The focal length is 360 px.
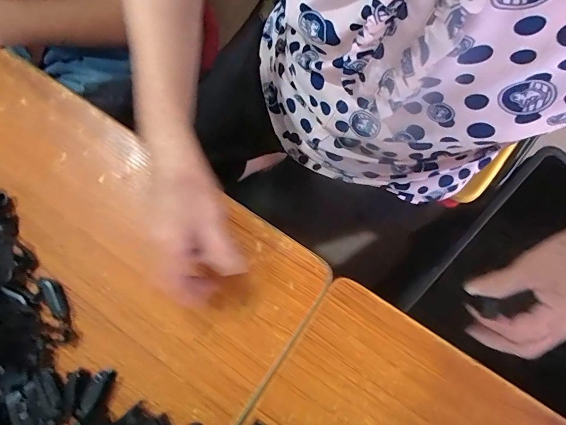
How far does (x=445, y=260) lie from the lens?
64.4 centimetres

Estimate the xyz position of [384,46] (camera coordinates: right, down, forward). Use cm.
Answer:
(7.2, -11.9, 25.6)

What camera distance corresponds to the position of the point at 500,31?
20.2 cm

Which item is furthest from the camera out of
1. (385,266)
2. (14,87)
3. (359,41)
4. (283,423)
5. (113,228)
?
(385,266)

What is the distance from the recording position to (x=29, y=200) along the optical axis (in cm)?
40.9

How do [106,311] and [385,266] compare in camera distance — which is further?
[385,266]

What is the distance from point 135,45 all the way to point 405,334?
0.368 meters

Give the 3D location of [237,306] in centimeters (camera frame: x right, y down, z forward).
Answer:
(-4.7, 9.7, 37.1)

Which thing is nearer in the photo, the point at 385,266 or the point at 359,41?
the point at 359,41

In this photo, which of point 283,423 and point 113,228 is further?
point 113,228

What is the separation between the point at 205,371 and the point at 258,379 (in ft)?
0.180

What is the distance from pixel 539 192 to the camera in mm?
604

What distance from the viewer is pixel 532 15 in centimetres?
18.8

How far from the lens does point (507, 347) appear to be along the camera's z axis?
317 mm

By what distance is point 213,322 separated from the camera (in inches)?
14.52

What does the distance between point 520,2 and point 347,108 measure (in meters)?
0.169

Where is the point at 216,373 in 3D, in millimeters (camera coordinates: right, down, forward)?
(-67, 162, 363)

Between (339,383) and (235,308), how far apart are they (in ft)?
0.414

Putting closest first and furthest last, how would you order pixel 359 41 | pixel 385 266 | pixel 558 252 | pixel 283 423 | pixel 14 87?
1. pixel 359 41
2. pixel 558 252
3. pixel 283 423
4. pixel 14 87
5. pixel 385 266

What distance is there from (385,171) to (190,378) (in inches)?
12.23

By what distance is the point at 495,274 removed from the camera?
12.41 inches

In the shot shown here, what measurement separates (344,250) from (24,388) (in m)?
0.730

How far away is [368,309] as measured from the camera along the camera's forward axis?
36.2cm
